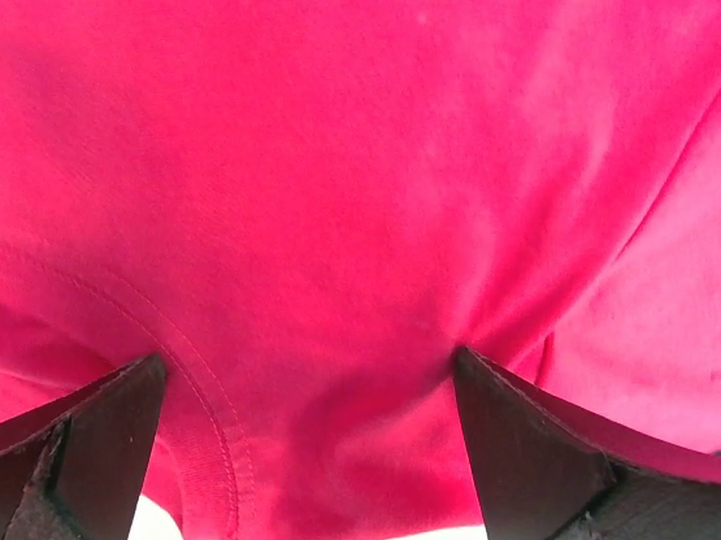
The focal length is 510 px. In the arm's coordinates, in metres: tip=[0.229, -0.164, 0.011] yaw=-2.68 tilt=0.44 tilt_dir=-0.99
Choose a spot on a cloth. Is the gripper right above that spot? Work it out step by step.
Cloth: at (289, 191)
Where the gripper would land: (307, 364)
Gap right in the image ≈ -0.005 m
Gap up in the image ≈ 0.051 m
Image right, in the arm's axes = (cos(yaw), sin(yaw)) = (cos(-2.68), sin(-2.68)) = (-0.895, -0.445)
Image up, in the arm's axes = (-sin(yaw), cos(yaw)) = (0.445, -0.895)
Move = gap right * image right + gap up * image up = -0.005 * (-0.895, -0.445) + 0.051 * (0.445, -0.895) = (0.027, -0.043) m
Target = tip + move = (0.229, -0.164) + (0.027, -0.043) = (0.256, -0.207) m
Distance to move = sqrt(0.027^2 + (-0.043)^2) = 0.051 m
Lined up (within 0.02 m)? 0.051 >= 0.02, so no
